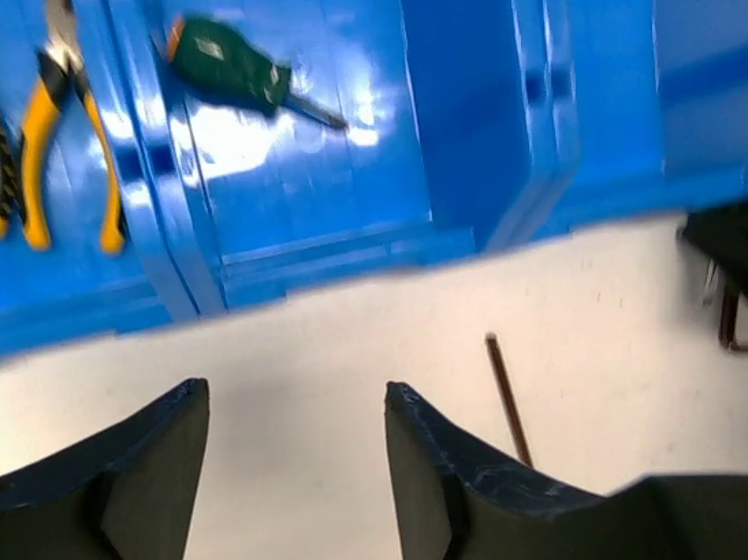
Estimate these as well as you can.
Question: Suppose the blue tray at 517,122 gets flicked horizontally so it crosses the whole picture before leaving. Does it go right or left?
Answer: Left.

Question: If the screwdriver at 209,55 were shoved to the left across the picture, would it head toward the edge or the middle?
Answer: The edge.

